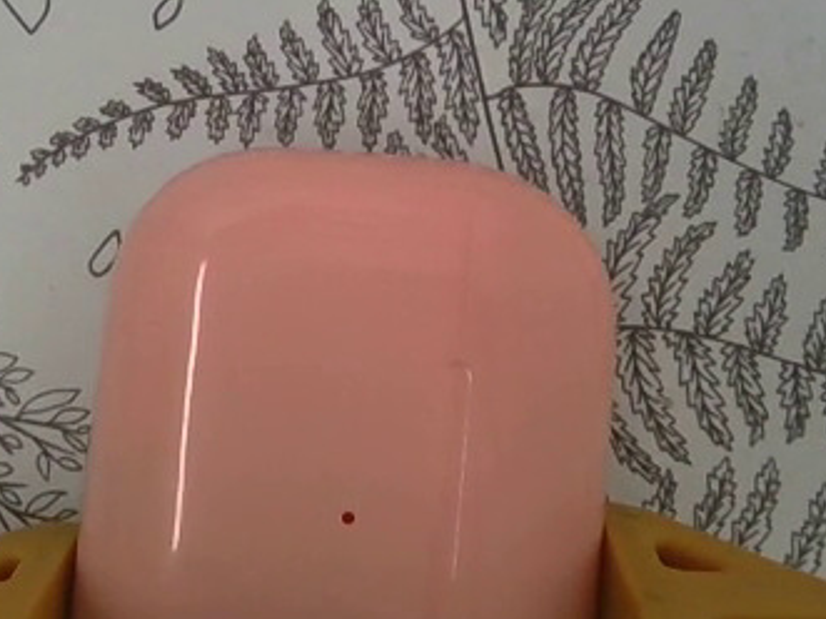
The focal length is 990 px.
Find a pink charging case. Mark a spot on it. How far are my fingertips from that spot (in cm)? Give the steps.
Where the fingertips would meet: pixel (330, 568), depth ≈ 9.4 cm
Pink charging case: pixel (340, 530), depth ≈ 7.8 cm
Ahead = object depth − fingertip depth = 7.8 − 9.4 = -1.6 cm
Right of the fingertips ≈ 0.1 cm
Down from the fingertips ≈ -0.9 cm
Distance = √(ahead² + right² + down²) = √((-1.6)² + 0.1² + (-0.9)²) = 1.8 cm
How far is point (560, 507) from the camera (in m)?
0.08
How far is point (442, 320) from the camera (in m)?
0.08
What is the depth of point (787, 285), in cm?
10.0
